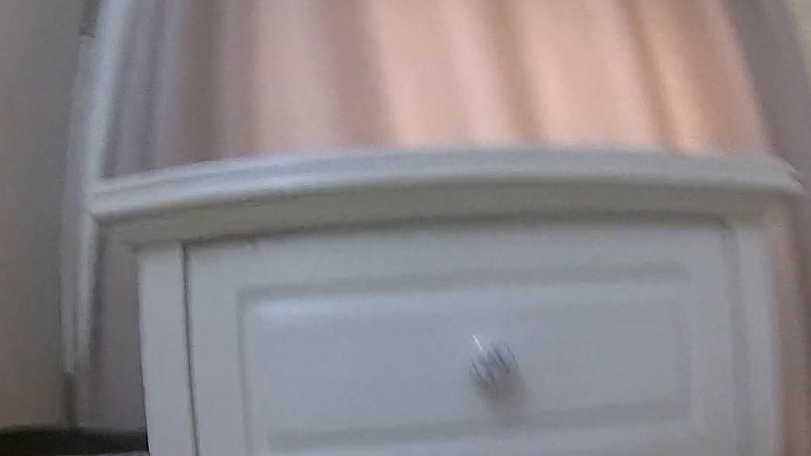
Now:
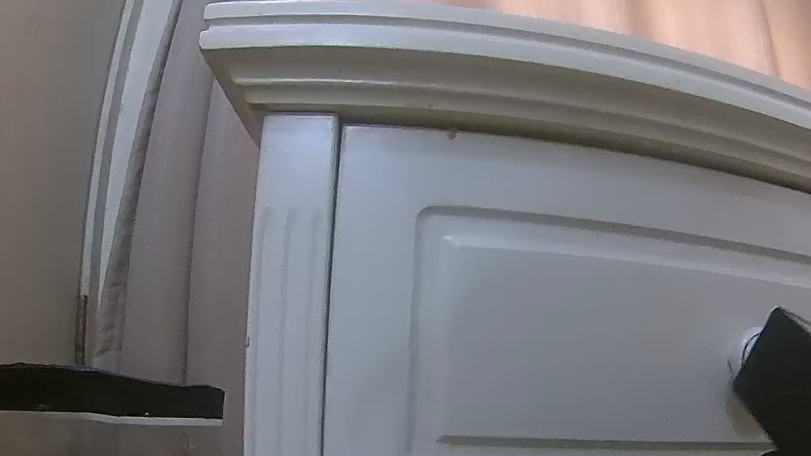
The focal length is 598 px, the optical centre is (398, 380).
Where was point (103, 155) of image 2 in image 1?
[69, 255]
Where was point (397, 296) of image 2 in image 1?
[233, 355]
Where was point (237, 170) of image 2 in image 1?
hidden
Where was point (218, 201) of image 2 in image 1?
hidden
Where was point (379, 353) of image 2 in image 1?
[226, 393]
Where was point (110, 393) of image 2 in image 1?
[81, 443]
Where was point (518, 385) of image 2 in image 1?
[318, 402]
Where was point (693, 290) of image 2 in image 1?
[443, 317]
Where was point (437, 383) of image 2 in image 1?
[265, 407]
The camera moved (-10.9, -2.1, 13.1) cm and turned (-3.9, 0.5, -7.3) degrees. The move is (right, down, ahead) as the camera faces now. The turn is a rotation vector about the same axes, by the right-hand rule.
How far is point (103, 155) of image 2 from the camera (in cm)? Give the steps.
Same point in image 1: (69, 255)
Lens distortion: too large to triangulate
Depth by eye ≈ 74.3 cm
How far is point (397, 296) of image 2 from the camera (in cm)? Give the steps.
Same point in image 1: (233, 355)
Lens distortion: small
Corrected for the turn = (233, 355) rotated by (3.9, -0.5, 7.3) degrees = (233, 293)
Disparity in x = 233 - 397 = -164 px
Pixels from centre = 233 - 398 = -165 px
Depth = (focal length * move right - pixels from centre * move ahead) / disparity = (598 * (-10.9) - (-165) * 13.1) / (-164) = (-6518.2 - (-2161.5)) / (-164) = -4356.7 / (-164) = 26.6 cm
